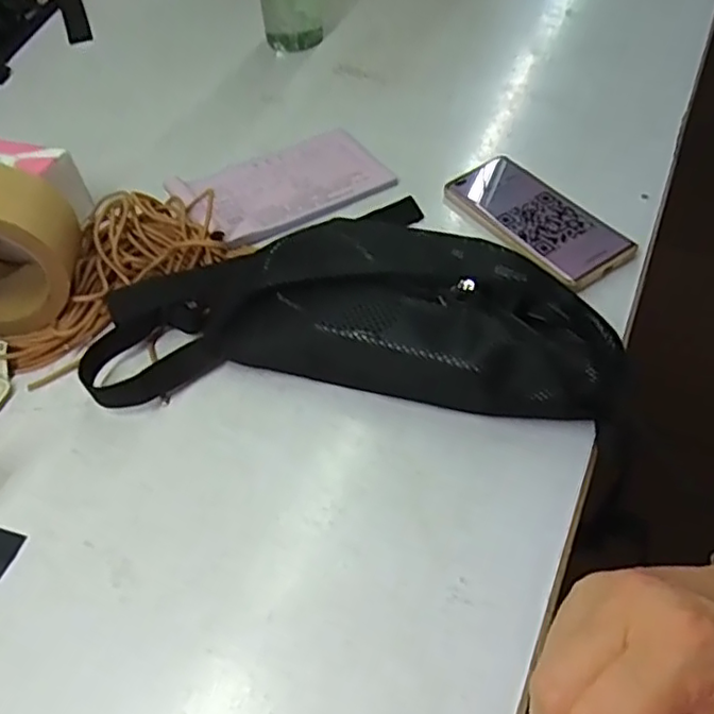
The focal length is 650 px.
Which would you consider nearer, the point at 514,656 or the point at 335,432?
the point at 514,656

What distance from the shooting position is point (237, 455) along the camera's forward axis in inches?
17.36

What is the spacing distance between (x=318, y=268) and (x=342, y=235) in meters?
0.06

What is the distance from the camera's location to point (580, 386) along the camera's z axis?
1.366 ft

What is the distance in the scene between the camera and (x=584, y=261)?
52.2cm

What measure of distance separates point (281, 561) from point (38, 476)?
0.586ft

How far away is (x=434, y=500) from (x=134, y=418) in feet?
0.71

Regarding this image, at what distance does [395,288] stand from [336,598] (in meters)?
0.20

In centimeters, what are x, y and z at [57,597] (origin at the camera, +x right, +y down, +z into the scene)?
(-17.8, 14.3, 38.9)

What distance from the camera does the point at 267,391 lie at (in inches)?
18.59

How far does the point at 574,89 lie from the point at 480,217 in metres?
0.29

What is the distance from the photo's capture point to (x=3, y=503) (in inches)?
16.78

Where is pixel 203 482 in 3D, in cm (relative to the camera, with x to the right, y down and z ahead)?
(-10.1, 8.3, 42.9)

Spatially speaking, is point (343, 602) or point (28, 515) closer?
point (343, 602)

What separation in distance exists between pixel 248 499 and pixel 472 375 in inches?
6.51

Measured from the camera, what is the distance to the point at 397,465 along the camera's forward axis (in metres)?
0.43

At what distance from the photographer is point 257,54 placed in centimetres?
80.7

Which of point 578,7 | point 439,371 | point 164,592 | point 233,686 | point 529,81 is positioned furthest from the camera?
point 578,7

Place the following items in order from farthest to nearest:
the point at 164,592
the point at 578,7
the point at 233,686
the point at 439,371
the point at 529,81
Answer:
the point at 578,7 > the point at 529,81 > the point at 439,371 > the point at 164,592 > the point at 233,686

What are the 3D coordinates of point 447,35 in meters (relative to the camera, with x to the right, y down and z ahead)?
(0.111, -0.393, 0.797)

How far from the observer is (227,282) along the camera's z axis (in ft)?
1.66

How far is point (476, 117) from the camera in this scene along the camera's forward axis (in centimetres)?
69.3

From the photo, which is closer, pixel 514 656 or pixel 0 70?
pixel 514 656
